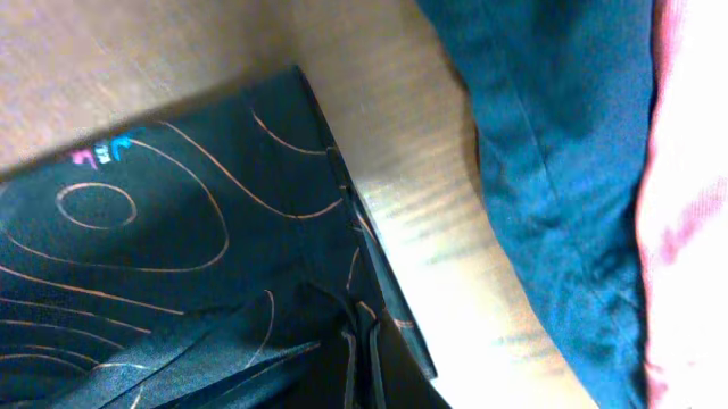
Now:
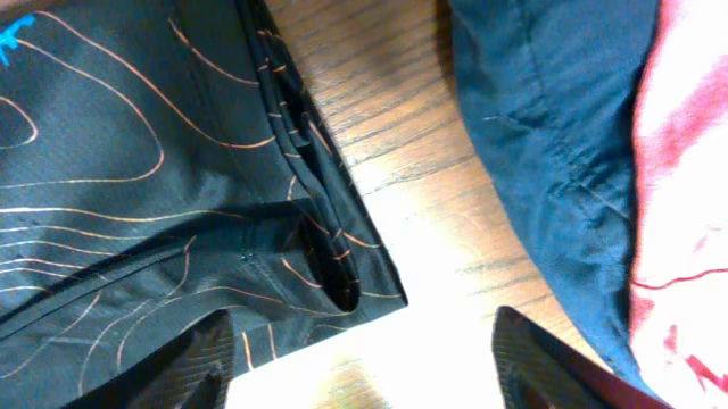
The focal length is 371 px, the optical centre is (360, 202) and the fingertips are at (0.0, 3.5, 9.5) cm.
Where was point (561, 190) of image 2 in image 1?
[575, 277]
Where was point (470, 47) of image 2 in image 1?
[495, 164]
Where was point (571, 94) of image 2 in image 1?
[581, 201]
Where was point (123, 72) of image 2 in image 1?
[207, 164]
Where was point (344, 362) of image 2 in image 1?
out of view
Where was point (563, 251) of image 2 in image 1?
[580, 332]
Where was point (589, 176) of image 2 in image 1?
[600, 267]
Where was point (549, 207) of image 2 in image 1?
[566, 292]
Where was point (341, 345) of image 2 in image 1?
out of view
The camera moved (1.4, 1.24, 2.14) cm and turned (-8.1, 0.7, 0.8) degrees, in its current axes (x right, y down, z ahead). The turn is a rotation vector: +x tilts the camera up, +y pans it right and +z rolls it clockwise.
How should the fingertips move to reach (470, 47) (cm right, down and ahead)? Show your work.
Match in image 1: (495, 164)
Lens distortion: small
Corrected for the turn = (495, 164) rotated by (8.1, -0.7, -0.8) degrees = (492, 108)
Disparity in y = 108 - 47 = 61 px
Pixels from centre = 108 - 202 = -94 px
Depth = (focal length · move down - pixels from centre · move ahead) / disparity = (371 · 1.24 - (-94) · 2.14) / 61 = (460.04 - (-201.16)) / 61 = 661.2 / 61 = 10.8 cm
Right of the camera = (x - centre x) · depth / focal length = (470 - 360) · 10.8 / 371 = 3.2 cm
Down from the camera = (y - centre y) · depth / focal length = (47 - 202) · 10.8 / 371 = -4.5 cm
Offset = (right, down, depth) - fingertips = (3.2, -4.5, 10.8) - (0.0, 3.5, 9.5) = (3.2, -8.0, 1.3) cm
Between the fingers? no
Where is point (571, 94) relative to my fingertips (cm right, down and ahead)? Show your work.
Match in image 1: (581, 201)
Lens distortion: small
Corrected for the turn = (581, 201) rotated by (8.1, -0.7, -0.8) degrees = (577, 145)
Disparity in y = 145 - 94 = 51 px
Pixels from centre = 145 - 202 = -57 px
Depth = (focal length · move down - pixels from centre · move ahead) / disparity = (371 · 1.24 - (-57) · 2.14) / 51 = (460.04 - (-121.98)) / 51 = 582.02 / 51 = 11.4 cm
Right of the camera = (x - centre x) · depth / focal length = (571 - 360) · 11.4 / 371 = 6.5 cm
Down from the camera = (y - centre y) · depth / focal length = (94 - 202) · 11.4 / 371 = -3.3 cm
Offset = (right, down, depth) - fingertips = (6.5, -3.3, 11.4) - (0.0, 3.5, 9.5) = (6.5, -6.8, 1.9) cm
Between the fingers? no
